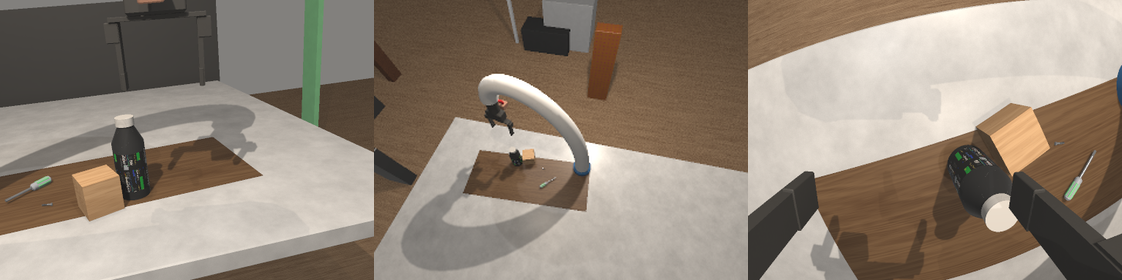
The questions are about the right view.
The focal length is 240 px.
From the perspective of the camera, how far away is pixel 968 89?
11.29 inches

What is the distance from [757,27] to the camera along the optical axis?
0.992m

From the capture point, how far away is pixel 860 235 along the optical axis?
320 millimetres

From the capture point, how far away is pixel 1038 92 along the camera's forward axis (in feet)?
0.976

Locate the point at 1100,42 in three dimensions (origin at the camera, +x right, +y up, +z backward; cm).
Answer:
(27.0, 14.5, -29.1)

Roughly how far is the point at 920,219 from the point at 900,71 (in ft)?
0.663

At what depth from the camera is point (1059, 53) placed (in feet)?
0.946

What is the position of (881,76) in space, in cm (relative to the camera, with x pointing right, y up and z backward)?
(-6.4, 7.6, -27.2)

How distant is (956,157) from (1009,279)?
283 mm

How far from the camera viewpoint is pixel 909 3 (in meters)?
1.074

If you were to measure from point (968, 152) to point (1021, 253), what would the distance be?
0.233 meters

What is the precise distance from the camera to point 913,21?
10.24 inches

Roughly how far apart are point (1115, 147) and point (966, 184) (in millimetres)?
317

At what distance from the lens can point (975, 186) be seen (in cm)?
20.6

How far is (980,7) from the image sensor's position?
264 millimetres

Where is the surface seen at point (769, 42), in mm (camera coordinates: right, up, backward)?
(-944, 546, -1027)
